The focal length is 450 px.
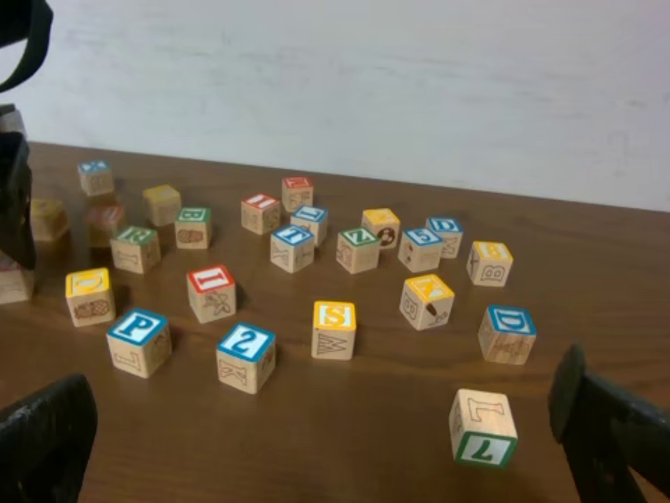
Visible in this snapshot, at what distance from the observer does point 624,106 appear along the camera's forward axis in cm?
54.6

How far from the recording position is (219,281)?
34.9 cm

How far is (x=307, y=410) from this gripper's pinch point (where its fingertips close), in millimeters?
210

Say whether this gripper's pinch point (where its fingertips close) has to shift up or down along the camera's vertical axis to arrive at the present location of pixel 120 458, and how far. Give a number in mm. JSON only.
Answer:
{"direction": "down", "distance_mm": 84}

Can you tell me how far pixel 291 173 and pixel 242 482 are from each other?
0.43 metres

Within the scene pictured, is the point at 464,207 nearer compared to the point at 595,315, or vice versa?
the point at 595,315

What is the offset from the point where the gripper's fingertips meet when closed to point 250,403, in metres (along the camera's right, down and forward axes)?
(-0.052, 0.065, 0.199)

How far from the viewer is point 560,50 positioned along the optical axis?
522mm

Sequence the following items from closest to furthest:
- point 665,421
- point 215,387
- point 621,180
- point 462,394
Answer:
point 665,421
point 462,394
point 215,387
point 621,180

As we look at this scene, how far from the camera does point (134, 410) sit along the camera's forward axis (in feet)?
0.92

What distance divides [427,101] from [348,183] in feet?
0.47

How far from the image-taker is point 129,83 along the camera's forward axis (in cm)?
58.6

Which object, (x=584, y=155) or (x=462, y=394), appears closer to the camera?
(x=462, y=394)

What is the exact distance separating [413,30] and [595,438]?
53.0 cm

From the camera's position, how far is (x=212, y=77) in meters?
0.57

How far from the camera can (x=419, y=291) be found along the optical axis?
362mm

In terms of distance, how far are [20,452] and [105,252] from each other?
0.39 meters

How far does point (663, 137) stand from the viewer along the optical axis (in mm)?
559

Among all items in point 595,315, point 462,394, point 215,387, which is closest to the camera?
point 462,394

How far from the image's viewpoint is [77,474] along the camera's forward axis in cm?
8.5

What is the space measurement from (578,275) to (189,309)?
1.225 ft

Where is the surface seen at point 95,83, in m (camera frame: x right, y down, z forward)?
(-0.320, -0.225, 0.590)

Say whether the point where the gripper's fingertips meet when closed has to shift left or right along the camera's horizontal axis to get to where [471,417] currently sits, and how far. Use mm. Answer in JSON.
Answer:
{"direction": "right", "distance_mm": 82}

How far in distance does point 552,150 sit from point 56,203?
0.57 m

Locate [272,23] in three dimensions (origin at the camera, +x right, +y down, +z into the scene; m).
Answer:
(-0.074, -0.272, 0.534)

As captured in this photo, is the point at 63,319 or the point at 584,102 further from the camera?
the point at 584,102

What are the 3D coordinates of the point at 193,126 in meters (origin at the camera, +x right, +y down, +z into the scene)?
(-0.193, -0.170, 0.608)
